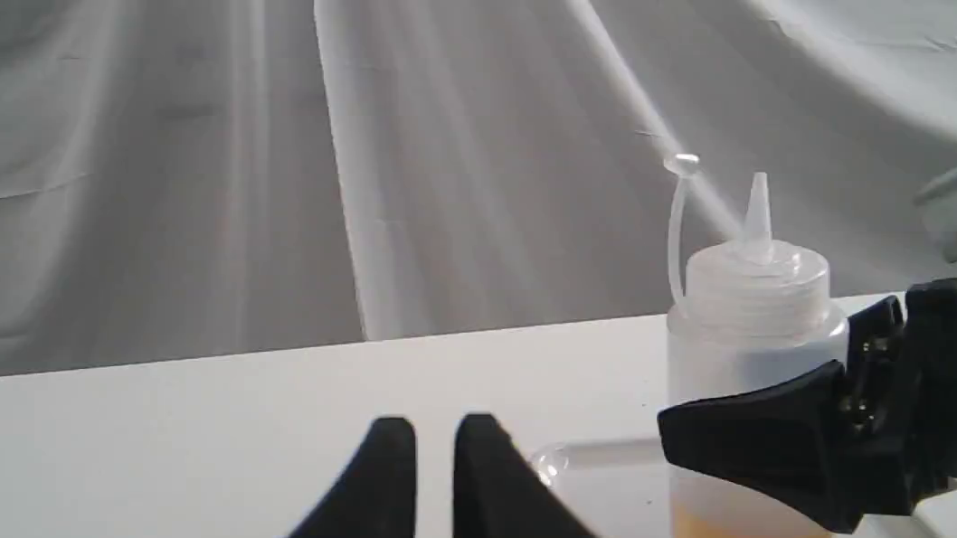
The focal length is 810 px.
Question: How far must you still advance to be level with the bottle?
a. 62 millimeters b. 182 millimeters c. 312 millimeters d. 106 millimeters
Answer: b.

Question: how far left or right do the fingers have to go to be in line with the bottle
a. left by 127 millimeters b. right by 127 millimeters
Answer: b.

